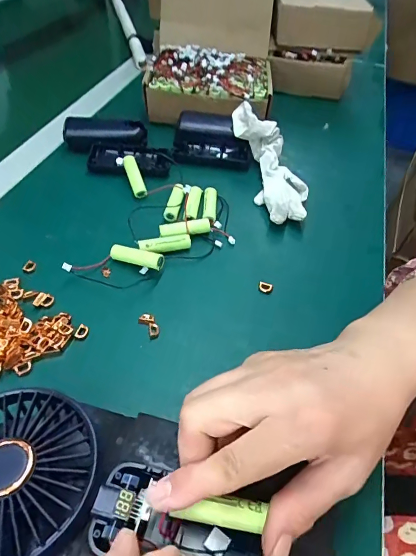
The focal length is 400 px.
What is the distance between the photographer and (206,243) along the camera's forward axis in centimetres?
39.9

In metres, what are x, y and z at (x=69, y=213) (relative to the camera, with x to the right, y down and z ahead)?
(-0.146, -0.067, 0.419)

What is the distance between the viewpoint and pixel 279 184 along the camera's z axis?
445 mm

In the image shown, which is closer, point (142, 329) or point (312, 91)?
point (142, 329)

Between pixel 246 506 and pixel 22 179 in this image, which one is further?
pixel 22 179

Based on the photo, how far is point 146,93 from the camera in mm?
544

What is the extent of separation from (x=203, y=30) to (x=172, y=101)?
0.251 m

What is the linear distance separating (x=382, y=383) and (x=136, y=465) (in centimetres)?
14.2

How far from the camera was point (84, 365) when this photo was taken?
0.299m

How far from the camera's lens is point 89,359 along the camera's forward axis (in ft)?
0.996

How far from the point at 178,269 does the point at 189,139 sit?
0.219 meters

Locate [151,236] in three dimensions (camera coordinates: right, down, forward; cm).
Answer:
(-5.5, -4.0, 39.1)

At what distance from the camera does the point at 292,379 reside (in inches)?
7.87

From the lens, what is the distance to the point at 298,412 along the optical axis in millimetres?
185

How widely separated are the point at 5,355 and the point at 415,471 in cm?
32.7

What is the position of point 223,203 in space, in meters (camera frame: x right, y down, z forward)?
(0.017, -0.083, 0.444)

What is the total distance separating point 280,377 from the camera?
0.661 ft

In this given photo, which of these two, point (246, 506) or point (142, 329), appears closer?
point (246, 506)

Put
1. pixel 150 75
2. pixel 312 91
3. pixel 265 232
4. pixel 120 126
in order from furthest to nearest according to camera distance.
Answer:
pixel 312 91, pixel 150 75, pixel 120 126, pixel 265 232

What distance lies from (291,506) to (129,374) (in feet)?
0.499

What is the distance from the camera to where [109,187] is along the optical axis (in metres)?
0.444

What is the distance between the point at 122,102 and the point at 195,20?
9.99 inches

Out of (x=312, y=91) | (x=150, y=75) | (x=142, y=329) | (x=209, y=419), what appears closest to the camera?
(x=209, y=419)
